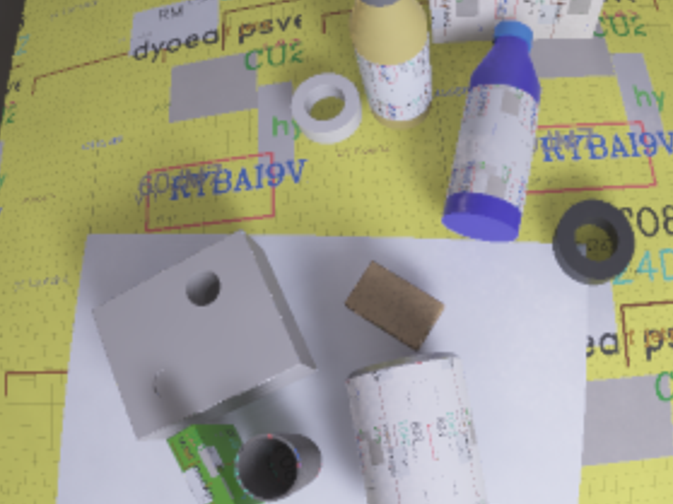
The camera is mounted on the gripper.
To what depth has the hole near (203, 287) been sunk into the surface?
3.4 centimetres

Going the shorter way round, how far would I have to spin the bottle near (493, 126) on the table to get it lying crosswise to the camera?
75 degrees

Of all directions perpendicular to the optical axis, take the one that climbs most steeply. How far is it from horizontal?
18 degrees

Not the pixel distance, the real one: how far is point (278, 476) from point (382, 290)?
14.7 centimetres

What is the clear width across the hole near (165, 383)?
1.8 centimetres

